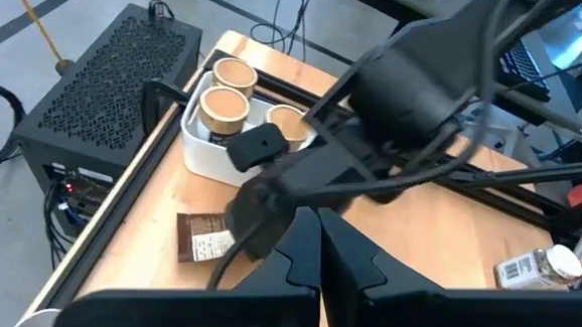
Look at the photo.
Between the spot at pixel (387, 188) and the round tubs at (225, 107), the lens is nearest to the spot at pixel (387, 188).
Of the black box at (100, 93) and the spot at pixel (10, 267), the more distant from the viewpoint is the spot at pixel (10, 267).
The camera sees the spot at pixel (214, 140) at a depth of 39.4 cm.
